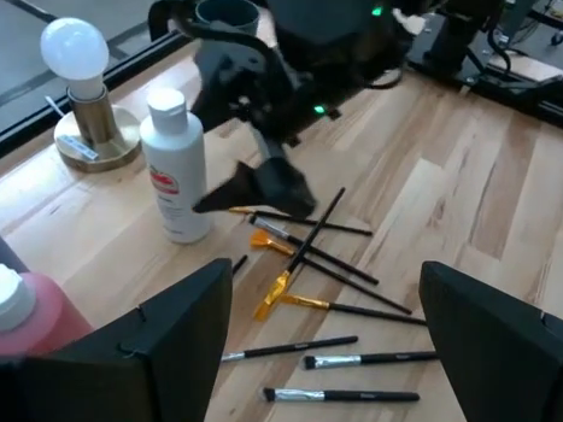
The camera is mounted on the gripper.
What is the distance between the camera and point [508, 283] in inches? 16.1in or so.
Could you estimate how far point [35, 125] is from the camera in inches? 18.7in from the camera.
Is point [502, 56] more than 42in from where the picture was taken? No
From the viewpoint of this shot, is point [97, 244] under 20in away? Yes
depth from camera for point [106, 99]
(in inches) The depth is 16.7in.
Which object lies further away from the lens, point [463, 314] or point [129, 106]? Point [129, 106] is the farther one.
